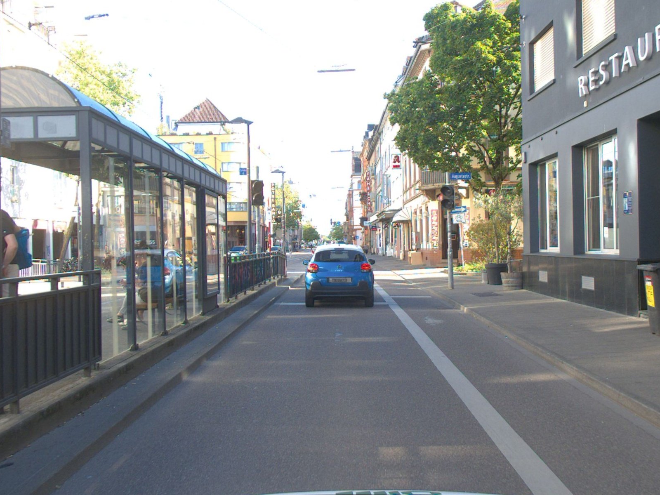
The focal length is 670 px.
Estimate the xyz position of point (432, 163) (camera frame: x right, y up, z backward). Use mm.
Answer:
(5144, 4038, -33229)

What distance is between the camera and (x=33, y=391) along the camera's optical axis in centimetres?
516

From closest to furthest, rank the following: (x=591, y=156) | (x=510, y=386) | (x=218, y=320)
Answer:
1. (x=510, y=386)
2. (x=218, y=320)
3. (x=591, y=156)

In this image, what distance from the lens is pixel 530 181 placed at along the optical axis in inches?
713

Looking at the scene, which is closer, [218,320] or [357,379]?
[357,379]

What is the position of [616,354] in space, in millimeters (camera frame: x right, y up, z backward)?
(3639, -1294, -8341)

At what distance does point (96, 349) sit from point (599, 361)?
5.71 m

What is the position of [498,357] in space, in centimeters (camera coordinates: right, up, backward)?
(226, -140, -886)

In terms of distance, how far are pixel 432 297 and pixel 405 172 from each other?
33.0 metres

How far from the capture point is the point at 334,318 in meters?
13.5

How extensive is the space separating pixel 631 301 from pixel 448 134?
1681cm

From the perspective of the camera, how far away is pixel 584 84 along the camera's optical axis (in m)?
13.9

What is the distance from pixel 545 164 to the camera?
59.5ft

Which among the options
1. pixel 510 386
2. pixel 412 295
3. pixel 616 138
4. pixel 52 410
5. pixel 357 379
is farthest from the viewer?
pixel 412 295

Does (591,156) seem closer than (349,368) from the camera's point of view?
No

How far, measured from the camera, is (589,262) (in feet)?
45.4

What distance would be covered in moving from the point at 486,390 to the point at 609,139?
863cm

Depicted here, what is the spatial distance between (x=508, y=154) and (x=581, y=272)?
16.7 m

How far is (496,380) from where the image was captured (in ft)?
24.4

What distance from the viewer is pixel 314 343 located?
404 inches

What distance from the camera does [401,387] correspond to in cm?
716

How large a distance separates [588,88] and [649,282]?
551cm

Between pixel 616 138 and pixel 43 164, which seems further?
pixel 616 138
